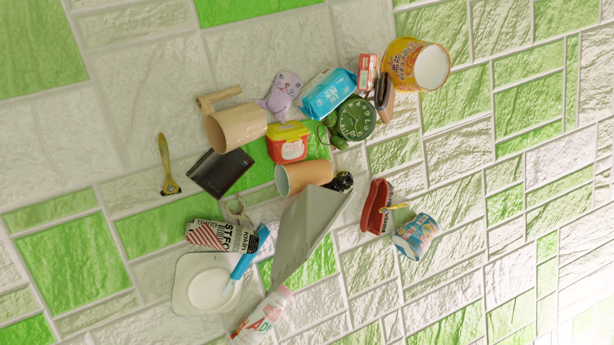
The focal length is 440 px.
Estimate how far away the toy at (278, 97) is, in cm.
95.7
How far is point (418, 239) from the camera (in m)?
1.153
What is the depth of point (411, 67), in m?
0.985
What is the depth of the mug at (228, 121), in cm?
90.3
